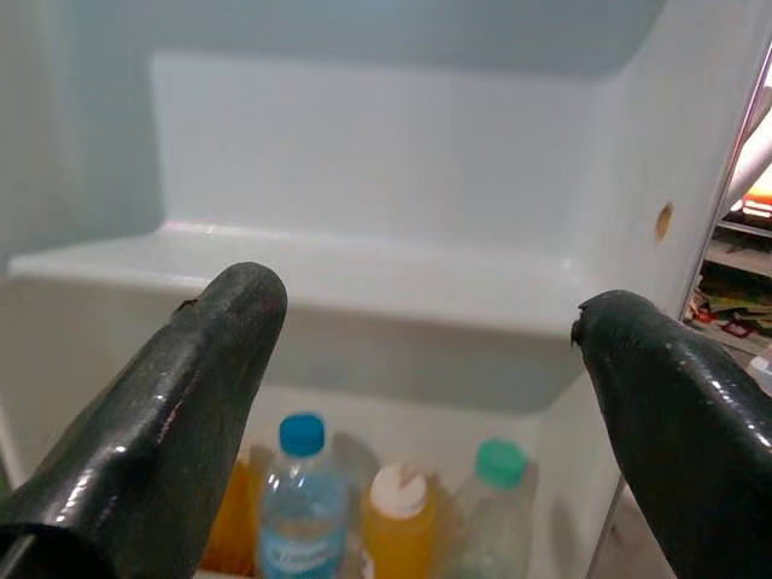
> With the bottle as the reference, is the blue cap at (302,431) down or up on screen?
up
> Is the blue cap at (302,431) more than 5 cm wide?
no
